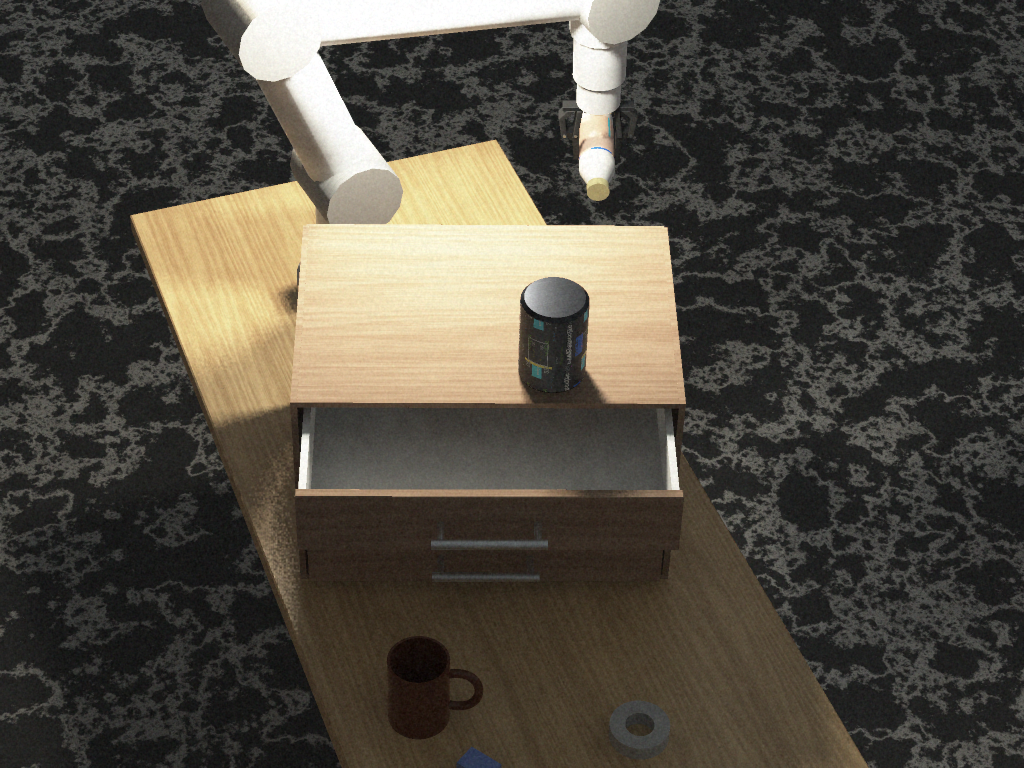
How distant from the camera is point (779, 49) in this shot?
15.165 feet

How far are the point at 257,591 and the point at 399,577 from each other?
35.75 inches

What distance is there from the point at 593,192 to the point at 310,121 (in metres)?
0.45

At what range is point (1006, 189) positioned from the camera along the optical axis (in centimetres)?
431.2

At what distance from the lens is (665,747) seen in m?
2.53

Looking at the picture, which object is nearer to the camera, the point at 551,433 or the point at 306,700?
the point at 551,433

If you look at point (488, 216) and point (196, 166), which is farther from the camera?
point (196, 166)

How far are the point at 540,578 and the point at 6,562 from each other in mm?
1207

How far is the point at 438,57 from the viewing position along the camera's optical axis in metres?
4.58

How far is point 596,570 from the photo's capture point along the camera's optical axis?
268.1cm

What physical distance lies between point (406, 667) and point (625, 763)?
0.856ft

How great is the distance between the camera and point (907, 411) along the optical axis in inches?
152.41

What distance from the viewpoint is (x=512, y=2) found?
283.4 centimetres

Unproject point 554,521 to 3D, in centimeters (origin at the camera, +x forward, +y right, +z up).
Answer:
(244.8, 4.5, -14.5)

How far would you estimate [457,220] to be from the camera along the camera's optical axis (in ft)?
10.44

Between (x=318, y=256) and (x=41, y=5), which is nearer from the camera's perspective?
(x=318, y=256)

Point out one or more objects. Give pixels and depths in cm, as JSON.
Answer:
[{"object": "bottle", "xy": [596, 154], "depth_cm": 309.9}, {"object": "mug", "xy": [423, 687], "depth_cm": 247.2}]

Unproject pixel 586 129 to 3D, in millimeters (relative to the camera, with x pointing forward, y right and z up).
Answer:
(3143, 101, 345)
